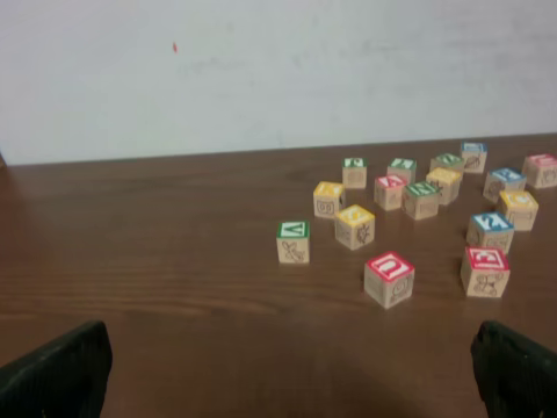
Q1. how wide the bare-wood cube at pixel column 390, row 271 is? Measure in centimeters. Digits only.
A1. 4.6

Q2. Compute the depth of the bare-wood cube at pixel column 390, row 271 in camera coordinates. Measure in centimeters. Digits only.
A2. 30.8

